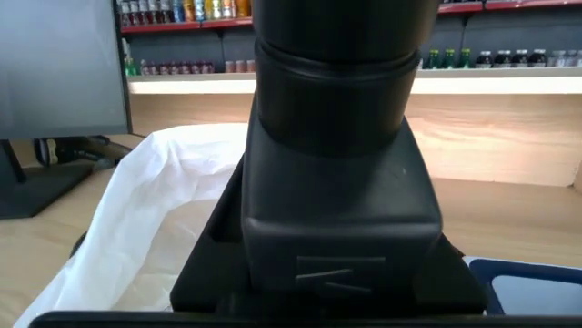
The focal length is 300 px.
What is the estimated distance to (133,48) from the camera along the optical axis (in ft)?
6.947

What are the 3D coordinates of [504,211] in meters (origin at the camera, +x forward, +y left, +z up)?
(0.398, -0.295, -0.066)

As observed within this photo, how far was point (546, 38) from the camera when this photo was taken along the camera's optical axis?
1.707 m

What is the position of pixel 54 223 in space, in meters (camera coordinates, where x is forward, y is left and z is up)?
(0.415, 0.334, -0.085)

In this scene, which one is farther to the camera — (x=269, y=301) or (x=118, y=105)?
(x=118, y=105)

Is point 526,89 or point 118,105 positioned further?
point 118,105

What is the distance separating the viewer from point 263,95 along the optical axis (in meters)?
0.066

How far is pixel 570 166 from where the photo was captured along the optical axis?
0.436 meters

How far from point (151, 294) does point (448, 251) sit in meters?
0.282

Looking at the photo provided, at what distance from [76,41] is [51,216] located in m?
0.266

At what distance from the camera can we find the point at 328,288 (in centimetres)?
6.4

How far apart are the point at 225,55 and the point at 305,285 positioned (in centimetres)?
220.4

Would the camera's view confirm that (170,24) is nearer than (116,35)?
No

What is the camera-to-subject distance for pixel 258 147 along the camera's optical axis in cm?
6.8

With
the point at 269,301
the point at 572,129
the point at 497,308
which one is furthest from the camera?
the point at 572,129

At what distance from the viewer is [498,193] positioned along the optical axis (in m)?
0.439

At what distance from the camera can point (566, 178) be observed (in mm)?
442

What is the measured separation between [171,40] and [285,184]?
233.1 centimetres

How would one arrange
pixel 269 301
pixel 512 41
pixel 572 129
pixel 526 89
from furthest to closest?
pixel 512 41 > pixel 572 129 > pixel 526 89 > pixel 269 301

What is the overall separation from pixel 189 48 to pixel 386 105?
2.280 metres

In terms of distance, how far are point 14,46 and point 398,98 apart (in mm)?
607

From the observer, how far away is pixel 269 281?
63mm

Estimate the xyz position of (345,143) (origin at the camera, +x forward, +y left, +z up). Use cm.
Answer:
(6.4, -1.2, 0.4)
